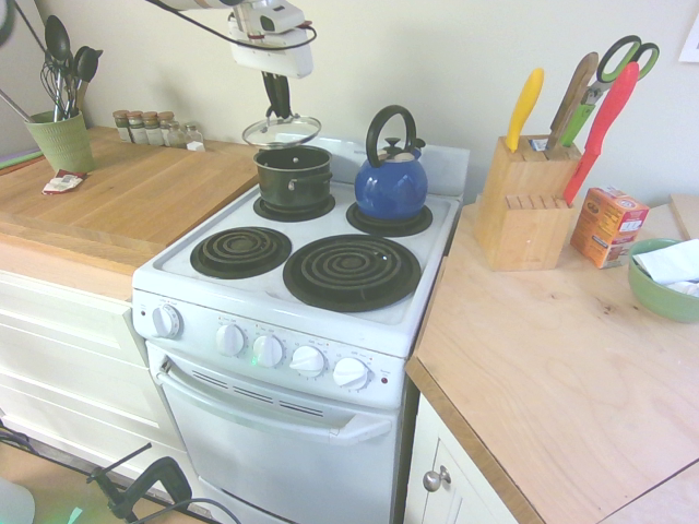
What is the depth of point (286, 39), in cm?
71.9
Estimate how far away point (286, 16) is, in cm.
71.1
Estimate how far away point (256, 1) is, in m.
0.711
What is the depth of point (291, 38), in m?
0.722
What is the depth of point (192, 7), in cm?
67.9
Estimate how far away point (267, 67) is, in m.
0.805
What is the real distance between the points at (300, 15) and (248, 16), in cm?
8.9
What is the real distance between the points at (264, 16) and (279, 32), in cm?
3.4
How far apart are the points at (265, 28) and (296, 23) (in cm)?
5.2
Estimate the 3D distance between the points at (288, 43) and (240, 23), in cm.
10.1
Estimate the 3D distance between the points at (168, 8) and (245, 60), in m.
0.168
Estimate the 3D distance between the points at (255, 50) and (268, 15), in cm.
10.3
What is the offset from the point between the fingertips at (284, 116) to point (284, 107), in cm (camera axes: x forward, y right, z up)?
-2.4, 0.4, 1.0
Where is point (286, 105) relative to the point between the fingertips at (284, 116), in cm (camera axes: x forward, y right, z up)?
-2.2, 0.8, 1.4
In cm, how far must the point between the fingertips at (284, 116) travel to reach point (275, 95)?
4.9
